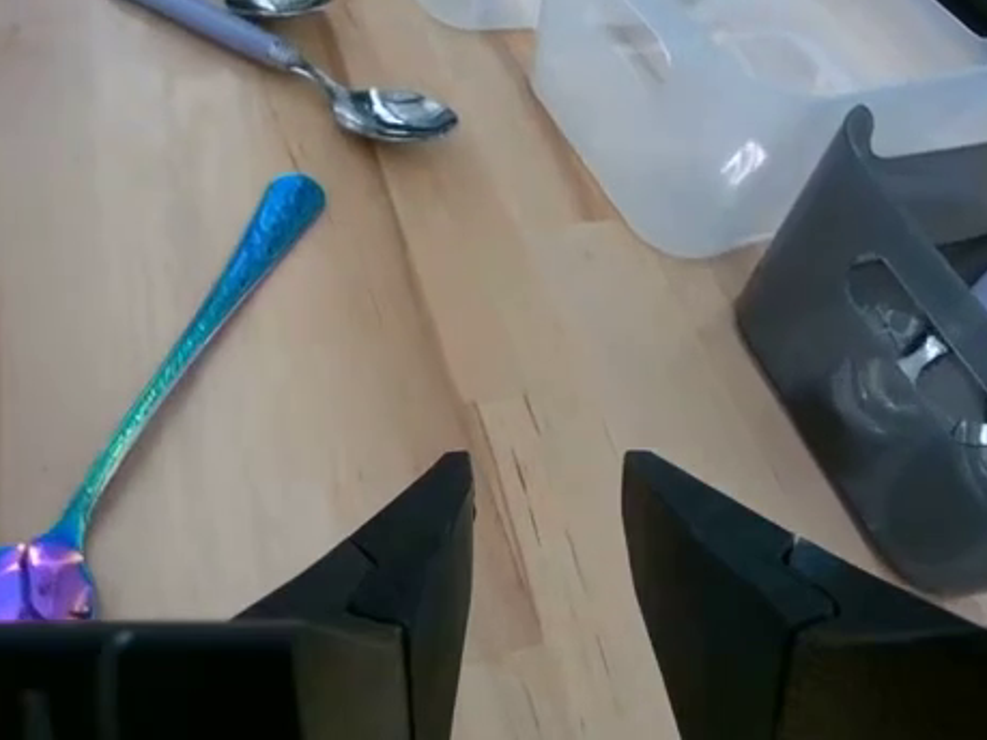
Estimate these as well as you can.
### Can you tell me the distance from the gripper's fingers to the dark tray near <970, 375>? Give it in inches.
4.9 inches

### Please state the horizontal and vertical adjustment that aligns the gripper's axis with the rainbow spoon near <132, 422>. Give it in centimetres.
left by 11.0 centimetres, down by 2.9 centimetres

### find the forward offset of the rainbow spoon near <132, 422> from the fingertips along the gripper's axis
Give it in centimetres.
7.6 centimetres

